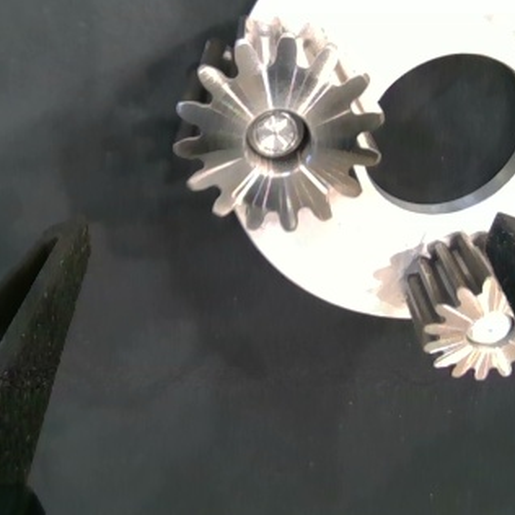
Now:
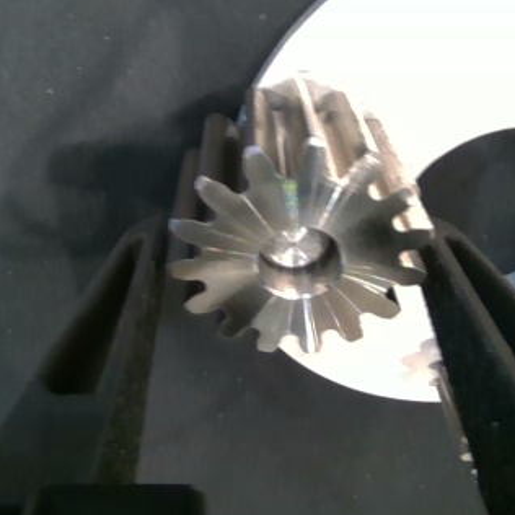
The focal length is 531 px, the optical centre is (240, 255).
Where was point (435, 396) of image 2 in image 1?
[406, 313]
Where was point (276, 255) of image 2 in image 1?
[261, 143]
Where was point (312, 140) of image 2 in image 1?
[285, 34]
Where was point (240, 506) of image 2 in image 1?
[235, 433]
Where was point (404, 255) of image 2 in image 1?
[361, 136]
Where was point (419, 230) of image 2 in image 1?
[371, 114]
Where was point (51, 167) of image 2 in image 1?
[80, 92]
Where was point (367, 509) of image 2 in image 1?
[351, 438]
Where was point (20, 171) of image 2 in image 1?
[54, 96]
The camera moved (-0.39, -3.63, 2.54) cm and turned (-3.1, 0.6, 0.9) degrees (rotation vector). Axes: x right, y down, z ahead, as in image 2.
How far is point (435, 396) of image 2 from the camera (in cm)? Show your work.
In image 1: (406, 313)
Lens distortion: small
Corrected for the turn = (406, 313) rotated by (3.1, -0.6, -0.9) degrees = (400, 281)
Parallax in y = 281 - 396 = -115 px
Pixels from centre = 281 - 255 = 26 px
Depth = (focal length * move down - pixels from centre * move ahead) / parallax = (531 * (-3.63) - 26 * 2.54) / (-115) = (-1927.53 - 66.04) / (-115) = -1993.57 / (-115) = 17.3 cm
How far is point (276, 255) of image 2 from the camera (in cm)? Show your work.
In image 1: (261, 143)
Lens distortion: small
Corrected for the turn = (261, 143) rotated by (3.1, -0.6, -0.9) degrees = (254, 112)
Parallax in y = 112 - 255 = -143 px
Pixels from centre = 112 - 255 = -143 px
Depth = (focal length * move down - pixels from centre * move ahead) / parallax = (531 * (-3.63) - (-143) * 2.54) / (-143) = (-1927.53 - (-363.22)) / (-143) = -1564.31 / (-143) = 10.9 cm
